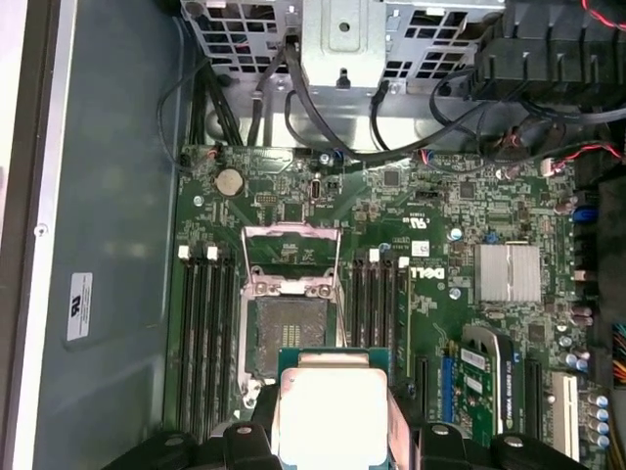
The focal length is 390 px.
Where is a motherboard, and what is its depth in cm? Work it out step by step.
Location: (444, 268)
Edges: (171, 288), (584, 315)
Apparent size = sqrt((584 - 171)^2 + (315 - 288)^2) = 414 px
Real size ≈ 30.5 cm
Depth = focal length * real size / apparent size = 390 * 30.5 / 414 = 28.7 cm
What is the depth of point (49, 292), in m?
0.141
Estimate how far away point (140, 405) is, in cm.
25.2
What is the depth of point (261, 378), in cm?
28.0
